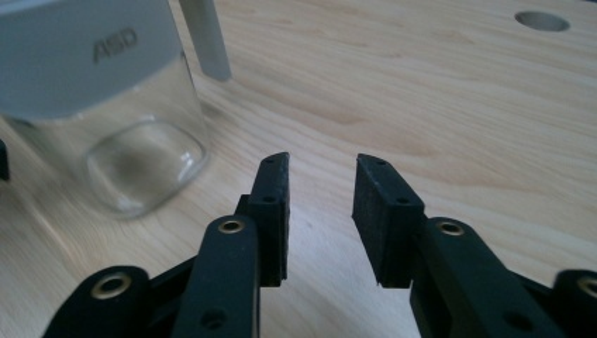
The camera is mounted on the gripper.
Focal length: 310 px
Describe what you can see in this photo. A black two-fingered gripper reaches in from the bottom over a pale surface with a wood grain. At the upper left is a clear container with a grey top marked with the letters ASD. A round hole is visible in the surface at the upper right.
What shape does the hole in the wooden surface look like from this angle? It looks like an oval.
At what distance from the camera does point (380, 214) appear? In inches, please. Roughly is fine. Write numbers in words. three inches
Can you tell if point (303, 85) is closer to the camera than point (213, 199)? no
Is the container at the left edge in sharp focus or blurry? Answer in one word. Blurry
Check whether the distance from the camera to point (202, 31) is below 10 inches. yes
Say which is nearer to the lens: point (273, 23) or the jar at pixel (133, 159). the jar at pixel (133, 159)
